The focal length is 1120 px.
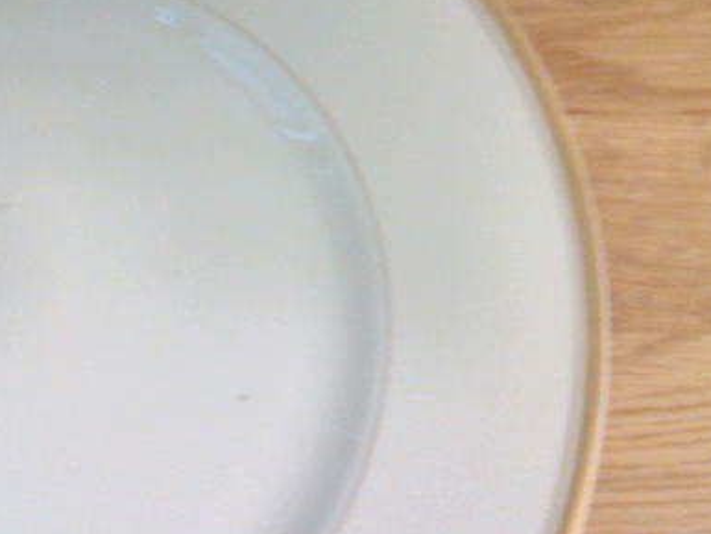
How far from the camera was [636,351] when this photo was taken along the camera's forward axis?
10.06 inches

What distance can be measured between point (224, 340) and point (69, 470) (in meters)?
0.04

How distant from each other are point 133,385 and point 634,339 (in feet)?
0.36

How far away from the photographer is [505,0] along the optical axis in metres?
0.26

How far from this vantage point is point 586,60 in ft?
0.86

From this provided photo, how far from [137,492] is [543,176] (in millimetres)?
111

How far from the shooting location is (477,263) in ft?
0.79

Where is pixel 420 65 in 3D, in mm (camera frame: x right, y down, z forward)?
(14, -43, 240)

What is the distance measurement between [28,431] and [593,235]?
0.424 ft

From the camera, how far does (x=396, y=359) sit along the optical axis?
24.4 cm

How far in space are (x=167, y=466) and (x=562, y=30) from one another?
0.13 m

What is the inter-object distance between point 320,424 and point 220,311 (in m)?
0.03

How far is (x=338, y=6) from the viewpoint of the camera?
0.24 m

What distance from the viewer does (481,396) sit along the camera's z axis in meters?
0.24

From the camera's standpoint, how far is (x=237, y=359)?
248 millimetres

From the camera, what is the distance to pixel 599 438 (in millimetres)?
238

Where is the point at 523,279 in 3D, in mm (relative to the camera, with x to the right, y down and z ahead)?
(35, 3, 239)

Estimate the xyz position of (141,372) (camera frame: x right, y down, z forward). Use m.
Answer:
(-0.047, 0.023, 0.248)
